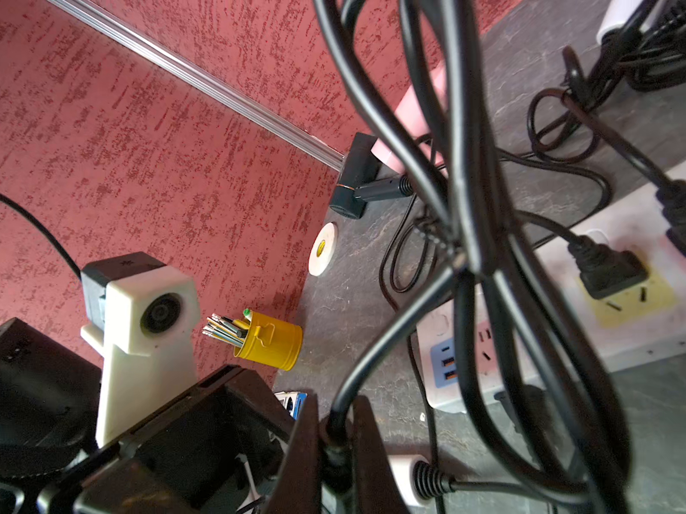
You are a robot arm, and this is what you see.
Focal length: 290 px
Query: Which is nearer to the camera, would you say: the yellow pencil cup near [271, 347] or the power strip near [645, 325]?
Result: power strip
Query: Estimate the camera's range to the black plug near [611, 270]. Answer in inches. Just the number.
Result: 6.1
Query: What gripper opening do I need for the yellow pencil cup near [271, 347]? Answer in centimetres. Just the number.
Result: 11.1
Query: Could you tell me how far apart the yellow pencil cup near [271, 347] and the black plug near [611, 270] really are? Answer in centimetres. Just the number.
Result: 53.8
